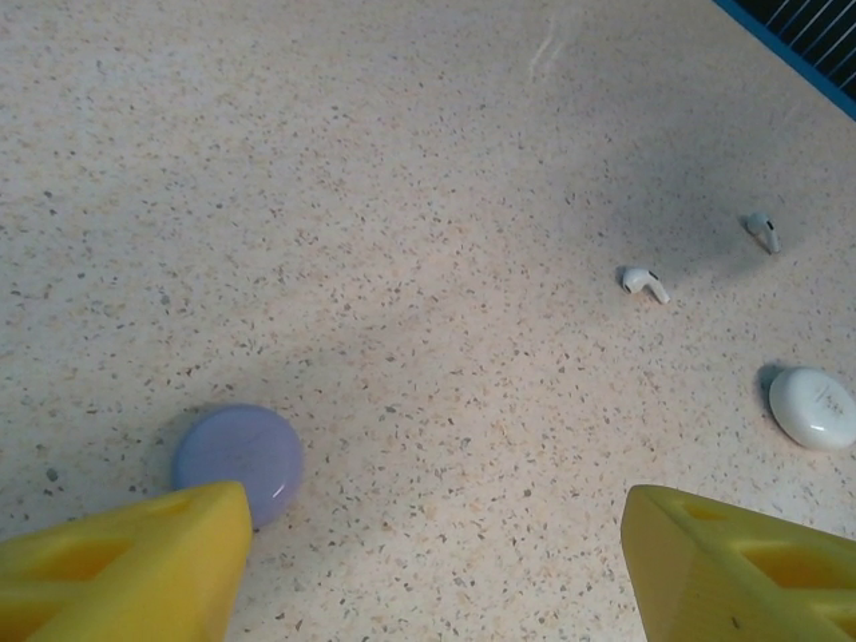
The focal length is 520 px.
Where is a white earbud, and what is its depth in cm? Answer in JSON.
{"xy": [637, 277], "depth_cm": 31.5}
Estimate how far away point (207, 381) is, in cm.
23.1
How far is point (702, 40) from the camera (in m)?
0.523
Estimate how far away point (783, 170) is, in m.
0.438
